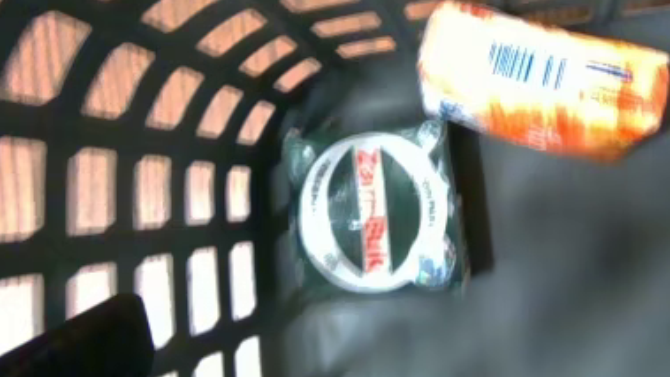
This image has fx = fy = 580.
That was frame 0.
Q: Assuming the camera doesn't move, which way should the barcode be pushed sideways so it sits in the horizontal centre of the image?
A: left
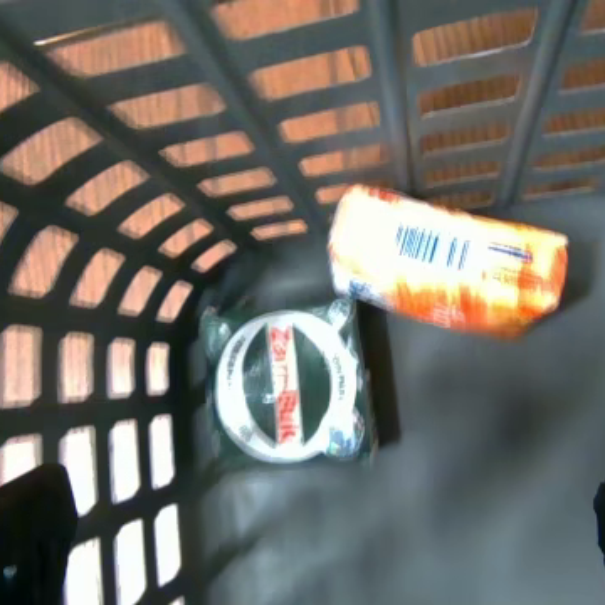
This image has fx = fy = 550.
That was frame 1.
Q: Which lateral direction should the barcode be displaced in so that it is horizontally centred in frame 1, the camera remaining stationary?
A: left
